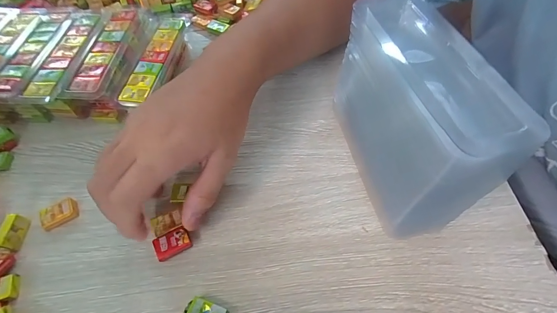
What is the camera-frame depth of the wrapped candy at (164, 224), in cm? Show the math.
Edge pixels: (151, 228), (181, 217)
Actual span across the line of sight ≈ 2.5 cm
Apparent span = √((181 - 151)² + (228 - 217)²) = 32 px
Focal length ≈ 300 px
Depth = focal length · actual span / apparent span = 300 · 2.5 / 32 = 23.4 cm
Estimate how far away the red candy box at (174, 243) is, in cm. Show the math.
Edge pixels: (154, 252), (189, 234)
Actual span across the line of sight ≈ 2.9 cm
Apparent span = √((189 - 154)² + (252 - 234)²) = 39 px
Depth = focal length · actual span / apparent span = 300 · 2.9 / 39 = 22.3 cm
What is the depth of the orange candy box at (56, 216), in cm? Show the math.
Edge pixels: (40, 222), (78, 204)
Actual span across the line of sight ≈ 3.4 cm
Apparent span = √((78 - 40)² + (222 - 204)²) = 42 px
Depth = focal length · actual span / apparent span = 300 · 3.4 / 42 = 24.3 cm
